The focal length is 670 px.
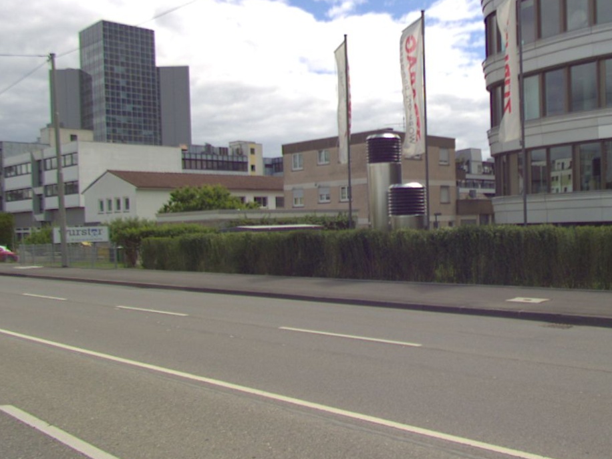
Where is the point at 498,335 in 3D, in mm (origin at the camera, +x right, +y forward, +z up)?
(2845, 9588, -1528)

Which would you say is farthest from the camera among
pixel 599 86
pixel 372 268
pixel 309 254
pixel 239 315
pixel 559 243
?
pixel 599 86

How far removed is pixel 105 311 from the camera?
15.2 metres

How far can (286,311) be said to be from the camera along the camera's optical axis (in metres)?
14.0

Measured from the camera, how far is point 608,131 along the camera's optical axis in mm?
27397

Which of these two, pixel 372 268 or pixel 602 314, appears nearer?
pixel 602 314

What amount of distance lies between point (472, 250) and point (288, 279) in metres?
6.41

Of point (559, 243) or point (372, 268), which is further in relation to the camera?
point (372, 268)

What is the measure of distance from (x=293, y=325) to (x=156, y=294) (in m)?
8.79

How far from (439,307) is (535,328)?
259 cm

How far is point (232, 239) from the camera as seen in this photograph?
81.0ft

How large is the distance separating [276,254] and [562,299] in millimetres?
11964

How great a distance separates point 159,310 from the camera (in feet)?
49.2

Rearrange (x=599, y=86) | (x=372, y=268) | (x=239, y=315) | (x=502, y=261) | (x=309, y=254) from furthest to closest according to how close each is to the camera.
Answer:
(x=599, y=86), (x=309, y=254), (x=372, y=268), (x=502, y=261), (x=239, y=315)

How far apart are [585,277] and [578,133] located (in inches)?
633

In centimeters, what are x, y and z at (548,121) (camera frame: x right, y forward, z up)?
(1115, 2961, 480)

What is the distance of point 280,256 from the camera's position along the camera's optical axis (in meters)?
22.5

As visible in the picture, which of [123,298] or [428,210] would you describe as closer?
[123,298]

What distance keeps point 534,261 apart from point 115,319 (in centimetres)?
923

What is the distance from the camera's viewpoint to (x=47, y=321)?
44.0 feet

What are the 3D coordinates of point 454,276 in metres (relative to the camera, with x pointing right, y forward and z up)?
(3.90, 17.16, -1.19)

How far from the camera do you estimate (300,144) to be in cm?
5410

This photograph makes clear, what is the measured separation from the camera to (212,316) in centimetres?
1336
